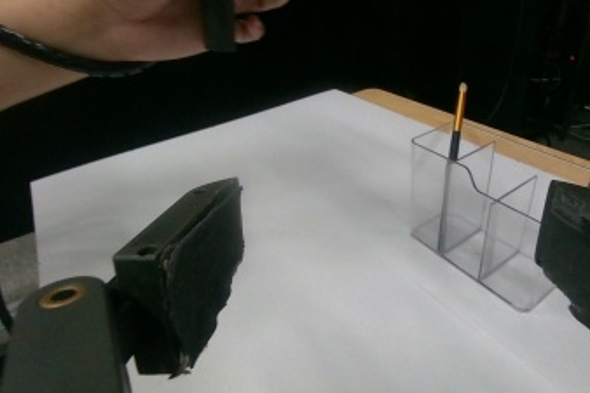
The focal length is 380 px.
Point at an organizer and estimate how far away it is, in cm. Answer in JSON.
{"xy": [479, 193], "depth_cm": 27.5}
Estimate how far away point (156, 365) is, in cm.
7.1
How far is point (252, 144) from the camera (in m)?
0.561
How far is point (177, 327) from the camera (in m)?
0.069
